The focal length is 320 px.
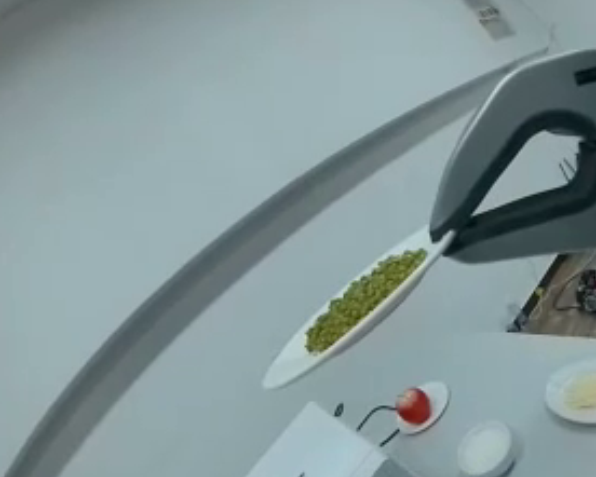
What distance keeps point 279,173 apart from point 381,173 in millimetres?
546

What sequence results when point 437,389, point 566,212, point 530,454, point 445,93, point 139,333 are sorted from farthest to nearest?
point 445,93
point 139,333
point 437,389
point 530,454
point 566,212

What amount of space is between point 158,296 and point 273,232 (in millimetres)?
527

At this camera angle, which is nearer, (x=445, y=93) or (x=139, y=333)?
(x=139, y=333)

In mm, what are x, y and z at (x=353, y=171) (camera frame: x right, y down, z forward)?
(256, -333, 1651)

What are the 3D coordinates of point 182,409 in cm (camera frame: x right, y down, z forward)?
(-50.4, 64.2, 126.0)

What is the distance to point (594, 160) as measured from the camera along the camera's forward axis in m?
0.11

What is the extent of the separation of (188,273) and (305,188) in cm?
61.6

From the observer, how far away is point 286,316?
142.3cm

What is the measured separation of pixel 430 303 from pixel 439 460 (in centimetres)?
118.4

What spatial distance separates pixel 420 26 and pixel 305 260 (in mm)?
1593

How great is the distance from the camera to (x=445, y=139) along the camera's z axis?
6.034 feet

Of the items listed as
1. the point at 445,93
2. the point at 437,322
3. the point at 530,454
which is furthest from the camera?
the point at 445,93

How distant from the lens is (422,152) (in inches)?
69.98

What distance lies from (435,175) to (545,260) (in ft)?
3.48

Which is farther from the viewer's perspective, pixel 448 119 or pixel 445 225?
pixel 448 119

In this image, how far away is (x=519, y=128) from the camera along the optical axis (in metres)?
0.12

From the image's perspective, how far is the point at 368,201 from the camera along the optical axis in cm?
162.9

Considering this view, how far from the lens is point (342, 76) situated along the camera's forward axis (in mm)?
1626

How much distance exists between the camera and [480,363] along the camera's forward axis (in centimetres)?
62.5

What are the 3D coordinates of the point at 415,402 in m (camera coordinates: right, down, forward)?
(0.234, 0.350, 0.608)

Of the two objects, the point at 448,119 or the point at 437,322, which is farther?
the point at 448,119

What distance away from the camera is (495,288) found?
1696mm
